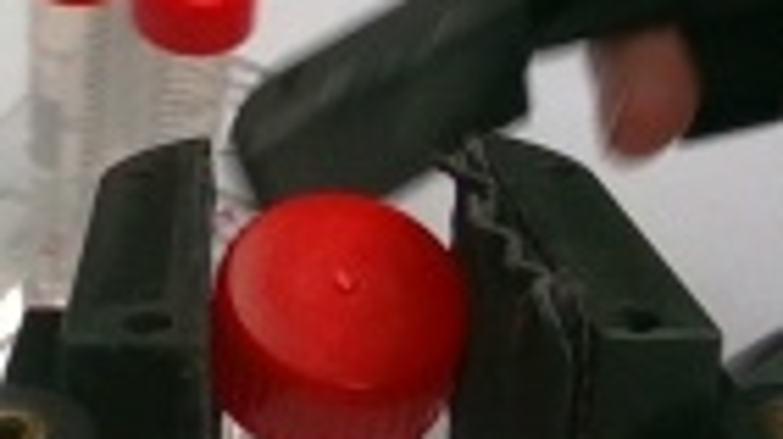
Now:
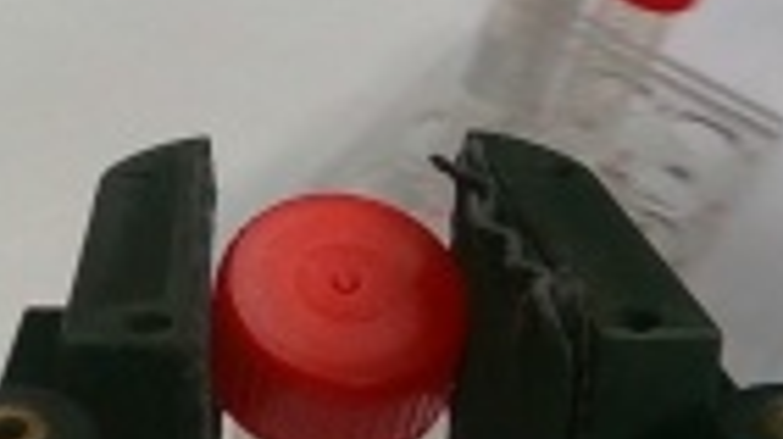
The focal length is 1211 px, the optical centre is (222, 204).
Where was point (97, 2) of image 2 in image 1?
out of view
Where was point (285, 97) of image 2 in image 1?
out of view
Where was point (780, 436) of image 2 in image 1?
on the gripper
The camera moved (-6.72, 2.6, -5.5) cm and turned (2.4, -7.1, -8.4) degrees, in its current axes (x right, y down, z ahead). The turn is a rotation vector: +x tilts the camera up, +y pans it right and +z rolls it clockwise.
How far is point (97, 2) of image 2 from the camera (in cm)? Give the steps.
Same point in image 1: out of view, so can't triangulate
Depth by eye ≈ 41.7 cm
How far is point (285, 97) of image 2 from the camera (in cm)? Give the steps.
Same point in image 1: out of view, so can't triangulate
Depth by eye ≈ 39.7 cm
